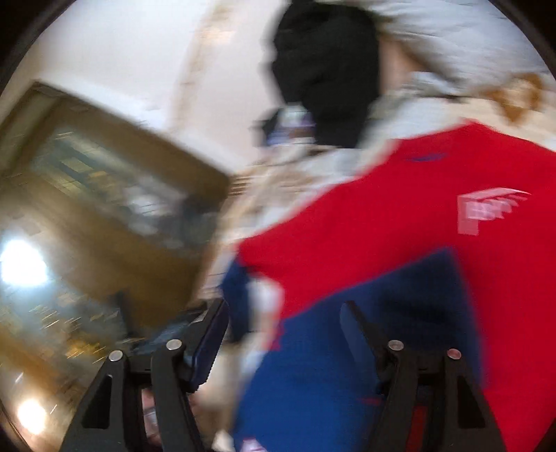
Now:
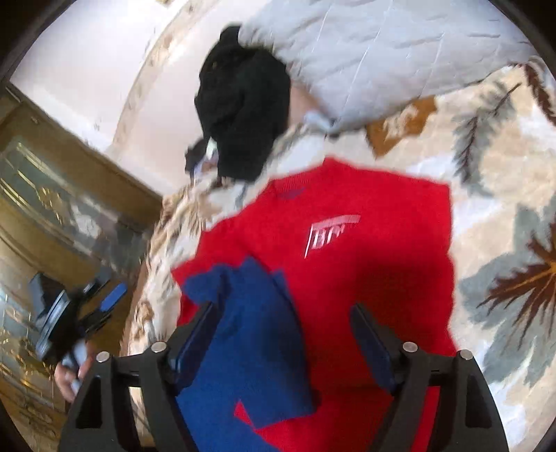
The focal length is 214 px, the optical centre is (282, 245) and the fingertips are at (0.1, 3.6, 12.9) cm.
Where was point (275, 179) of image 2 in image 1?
[401, 140]
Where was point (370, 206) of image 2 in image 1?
[532, 178]
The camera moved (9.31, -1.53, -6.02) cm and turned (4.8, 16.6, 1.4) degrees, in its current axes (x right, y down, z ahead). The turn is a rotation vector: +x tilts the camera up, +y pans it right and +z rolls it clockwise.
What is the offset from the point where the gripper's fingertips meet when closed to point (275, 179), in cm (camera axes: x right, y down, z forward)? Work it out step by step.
In image 1: (401, 140)
Lens distortion: too large to triangulate
Depth by eye ≈ 34.1 cm
Right of the camera ≈ -1.2 cm
Down from the camera ≈ -10.7 cm
Offset = (right, down, depth) - fingertips = (-1.2, -10.7, 34.1) - (0.1, 3.6, 12.9) = (-1.3, -14.3, 21.2) cm
Would closing now pinch that exact spot? no
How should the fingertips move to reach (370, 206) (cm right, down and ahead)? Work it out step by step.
In image 1: (532, 178)
Lens distortion: too large to triangulate
Depth by eye ≈ 19.8 cm
Right of the camera ≈ 8.8 cm
Down from the camera ≈ -3.9 cm
Offset = (right, down, depth) - fingertips = (8.8, -3.9, 19.8) - (0.1, 3.6, 12.9) = (8.7, -7.5, 6.9) cm
Would closing now pinch that exact spot? no
